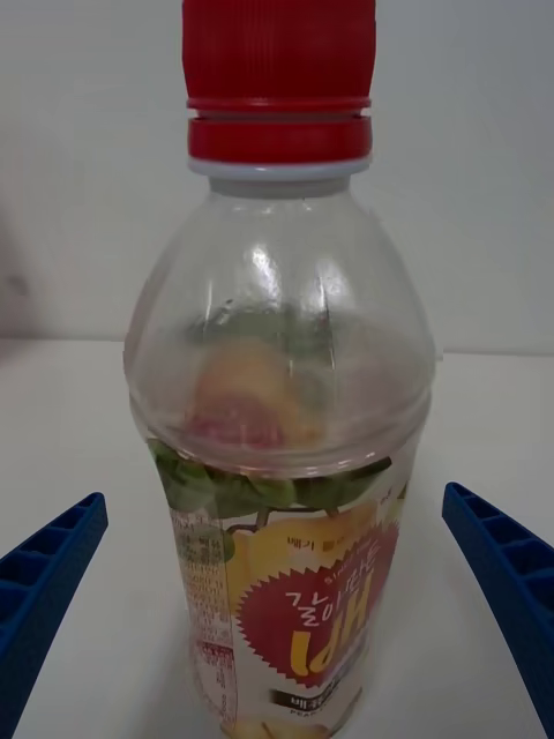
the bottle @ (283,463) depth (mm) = 78
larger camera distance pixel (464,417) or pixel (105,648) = pixel (464,417)
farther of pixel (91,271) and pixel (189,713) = pixel (91,271)
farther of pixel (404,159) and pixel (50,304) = pixel (50,304)
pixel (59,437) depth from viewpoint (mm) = 294
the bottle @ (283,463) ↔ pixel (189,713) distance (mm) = 145
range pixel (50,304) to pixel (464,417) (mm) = 347
